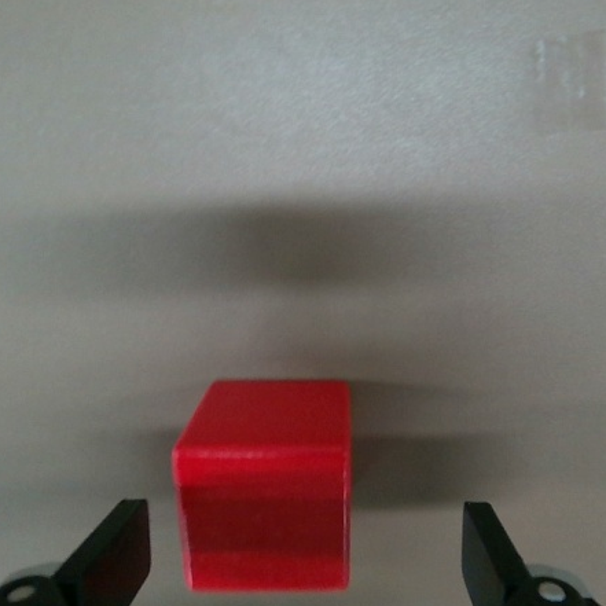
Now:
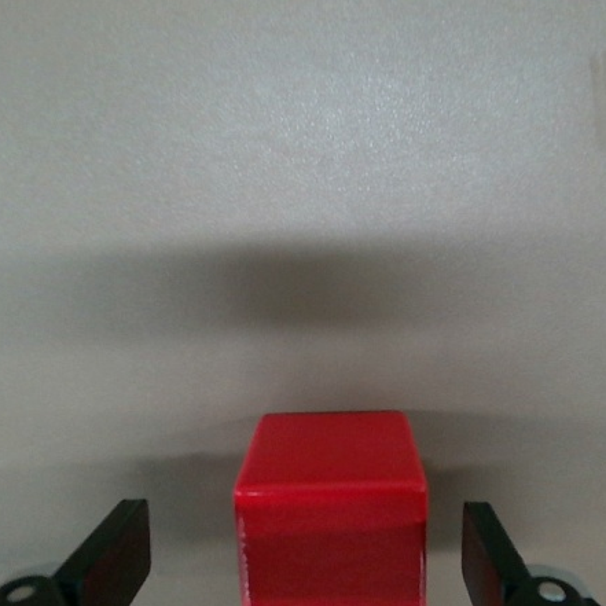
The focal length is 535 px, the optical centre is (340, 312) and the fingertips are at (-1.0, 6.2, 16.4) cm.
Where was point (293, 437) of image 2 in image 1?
[238, 403]
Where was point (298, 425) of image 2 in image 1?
[245, 391]
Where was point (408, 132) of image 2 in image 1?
[352, 114]
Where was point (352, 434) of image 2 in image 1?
[296, 400]
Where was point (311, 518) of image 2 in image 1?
[244, 477]
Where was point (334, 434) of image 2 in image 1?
[279, 399]
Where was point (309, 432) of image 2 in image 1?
[256, 396]
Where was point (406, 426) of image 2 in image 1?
[344, 395]
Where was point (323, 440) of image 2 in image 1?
[267, 405]
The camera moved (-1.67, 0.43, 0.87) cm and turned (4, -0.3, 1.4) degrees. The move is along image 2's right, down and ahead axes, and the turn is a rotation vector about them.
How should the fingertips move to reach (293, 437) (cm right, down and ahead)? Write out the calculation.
Match in image 1: (238, 403)
Lens distortion: small
With the camera's turn undone = (238, 403) rotated by (-4, 0.3, -1.4) degrees = (242, 444)
Shift in x = 242 - 293 = -51 px
Pixels from centre = 242 - 340 = -98 px
Depth = (focal length * move right - pixels from centre * move ahead) / shift = (535 * (-1.67) - (-98) * 0.87) / (-51) = (-893.45 - (-85.26)) / (-51) = -808.19 / (-51) = 15.8 cm
Right of the camera = (x - centre x) * depth / focal length = (293 - 340) * 15.8 / 535 = -1.4 cm
Down from the camera = (y - centre y) * depth / focal length = (437 - 312) * 15.8 / 535 = 3.7 cm
From the fingertips = (right, down, depth) - fingertips = (-1.4, 3.7, 15.8) - (-1.0, 6.2, 16.4) = (-0.4, -2.5, -0.6) cm
Between the fingers? no
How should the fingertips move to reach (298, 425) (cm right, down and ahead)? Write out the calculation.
Match in image 1: (245, 391)
Lens distortion: small
With the camera's turn undone = (245, 391) rotated by (-4, 0.3, -1.4) degrees = (249, 432)
Shift in x = 249 - 298 = -49 px
Pixels from centre = 249 - 340 = -91 px
Depth = (focal length * move right - pixels from centre * move ahead) / shift = (535 * (-1.67) - (-91) * 0.87) / (-49) = (-893.45 - (-79.17)) / (-49) = -814.28 / (-49) = 16.6 cm
Right of the camera = (x - centre x) * depth / focal length = (298 - 340) * 16.6 / 535 = -1.3 cm
Down from the camera = (y - centre y) * depth / focal length = (425 - 312) * 16.6 / 535 = 3.5 cm
From the fingertips = (right, down, depth) - fingertips = (-1.3, 3.5, 16.6) - (-1.0, 6.2, 16.4) = (-0.3, -2.7, 0.2) cm
Between the fingers? no
